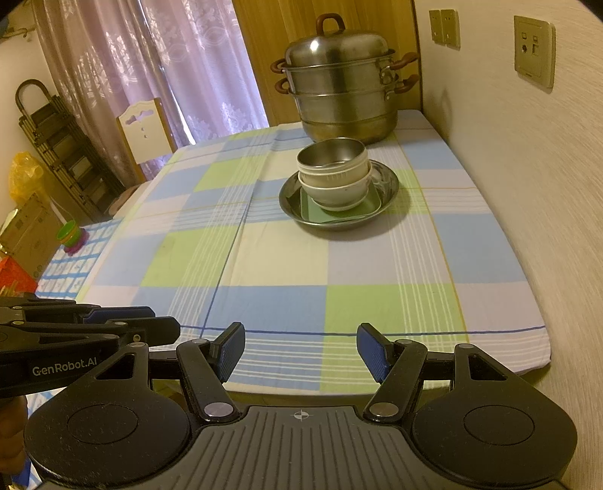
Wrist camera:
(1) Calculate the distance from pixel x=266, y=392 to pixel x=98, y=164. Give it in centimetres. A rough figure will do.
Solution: About 262 centimetres, straight-line.
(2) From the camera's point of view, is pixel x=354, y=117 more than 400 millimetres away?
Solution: Yes.
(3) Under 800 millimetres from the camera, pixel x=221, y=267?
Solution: Yes.
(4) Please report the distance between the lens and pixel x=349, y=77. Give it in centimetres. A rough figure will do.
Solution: Its depth is about 50 centimetres.
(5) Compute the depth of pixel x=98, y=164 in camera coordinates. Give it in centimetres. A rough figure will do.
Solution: Looks like 195 centimetres.
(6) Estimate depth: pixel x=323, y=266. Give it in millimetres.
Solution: The camera is 411 millimetres from pixel x=323, y=266.
